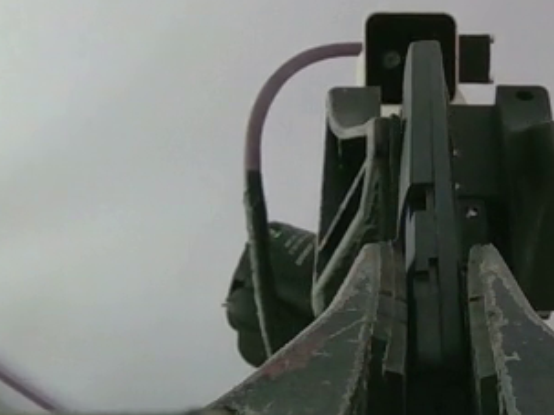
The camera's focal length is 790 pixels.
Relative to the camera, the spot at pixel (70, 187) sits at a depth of 861 mm.
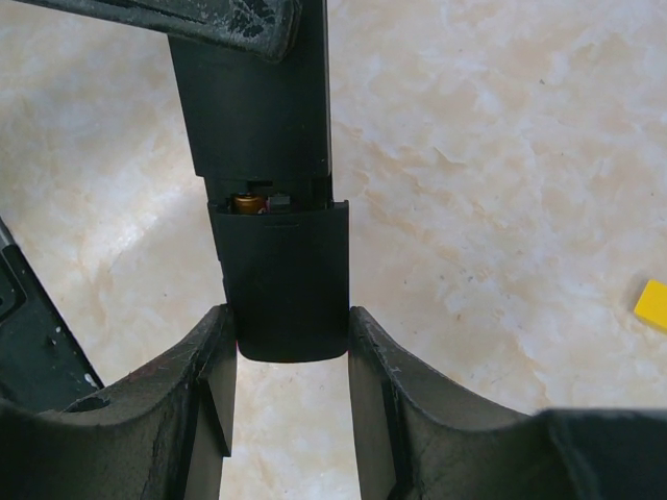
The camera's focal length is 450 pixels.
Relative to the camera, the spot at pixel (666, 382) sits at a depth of 309 mm.
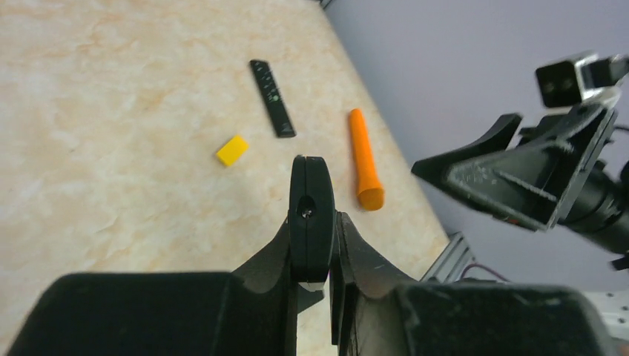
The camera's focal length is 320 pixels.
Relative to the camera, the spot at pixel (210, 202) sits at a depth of 417 mm.
